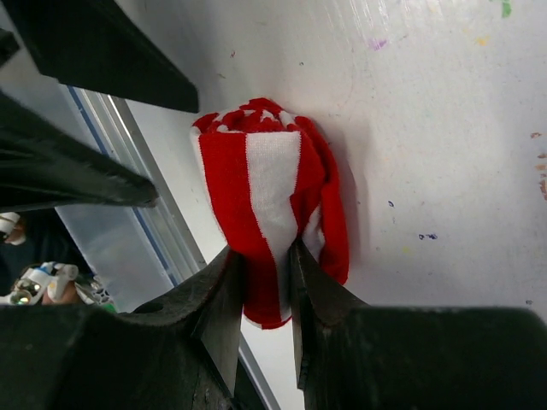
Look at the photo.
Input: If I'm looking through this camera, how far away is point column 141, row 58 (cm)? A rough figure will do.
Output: about 14 cm
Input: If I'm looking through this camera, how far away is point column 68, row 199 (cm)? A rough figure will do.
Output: about 12 cm
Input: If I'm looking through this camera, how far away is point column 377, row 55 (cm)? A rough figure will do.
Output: about 10 cm
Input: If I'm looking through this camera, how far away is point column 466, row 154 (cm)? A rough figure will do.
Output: about 9 cm
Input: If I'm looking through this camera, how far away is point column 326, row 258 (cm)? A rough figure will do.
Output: about 14 cm
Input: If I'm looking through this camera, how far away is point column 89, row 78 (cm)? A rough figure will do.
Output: about 15 cm
